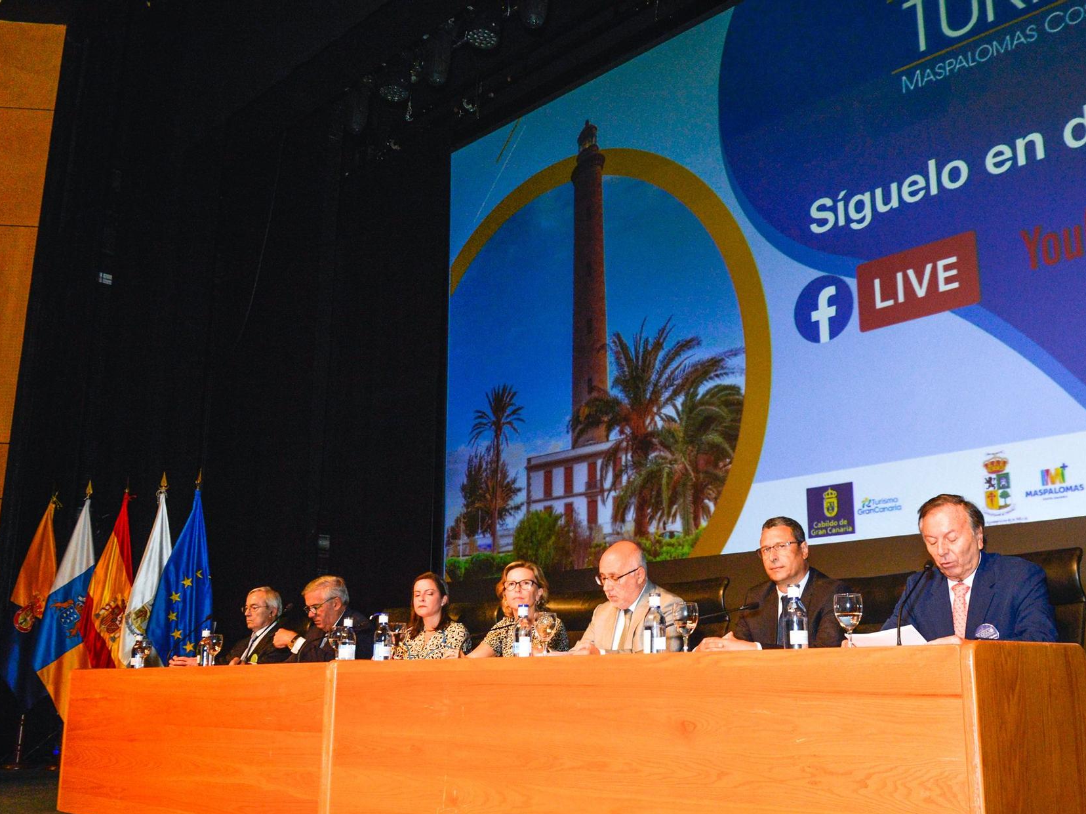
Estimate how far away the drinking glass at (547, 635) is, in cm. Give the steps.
Edges: (542, 611), (542, 655)
True size ~ 11.2 cm
Size in pixels = 655 - 611 = 44 px
Focal length ~ 1000 px
Distance = focal length * true size / size in pixels = 1000 * 11.2 / 44 = 254.5 cm
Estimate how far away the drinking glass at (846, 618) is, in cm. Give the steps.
Edges: (850, 592), (850, 645)
True size ~ 10.5 cm
Size in pixels = 645 - 592 = 53 px
Distance = focal length * true size / size in pixels = 1000 * 10.5 / 53 = 198.1 cm
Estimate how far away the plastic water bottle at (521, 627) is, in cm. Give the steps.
Edges: (522, 603), (522, 657)
True size ~ 13.8 cm
Size in pixels = 657 - 603 = 54 px
Distance = focal length * true size / size in pixels = 1000 * 13.8 / 54 = 255.6 cm
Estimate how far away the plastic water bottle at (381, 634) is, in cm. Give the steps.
Edges: (385, 612), (381, 661)
True size ~ 14.3 cm
Size in pixels = sqrt((385 - 381)**2 + (661 - 612)**2) = 49 px
Distance = focal length * true size / size in pixels = 1000 * 14.3 / 49 = 291.8 cm
